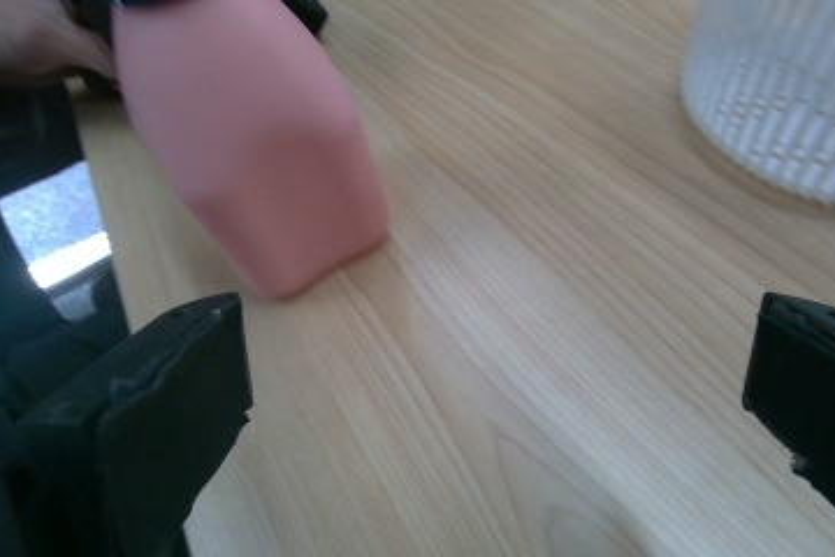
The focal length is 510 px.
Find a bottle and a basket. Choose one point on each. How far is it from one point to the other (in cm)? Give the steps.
Bottle: at (249, 149), depth ≈ 15.3 cm
Basket: at (826, 98), depth ≈ 17.0 cm
Offset across the image ≈ 19.1 cm
Depth offset = 17.0 − 15.3 = 1.7 cm
Distance = √(offset across the image² + depth offset²) = √(19.1² + 1.7²) = 19.2 cm
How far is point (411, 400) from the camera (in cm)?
17.6
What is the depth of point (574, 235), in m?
0.208
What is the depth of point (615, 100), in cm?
25.5
